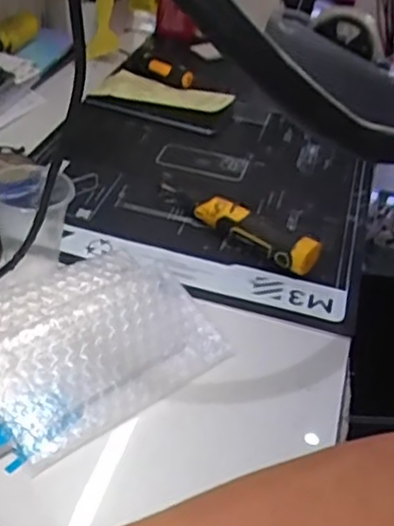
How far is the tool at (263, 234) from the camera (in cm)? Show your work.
Opposite edges: (194, 205), (317, 263)
True size across the view ≈ 11.6 cm
Size in the image = √((317 − 194)² + (263 − 205)²) = 136 px
Focal length ≈ 670 px
Distance from the camera = focal length × true size / size in the image = 670 × 11.6 / 136 = 57.1 cm
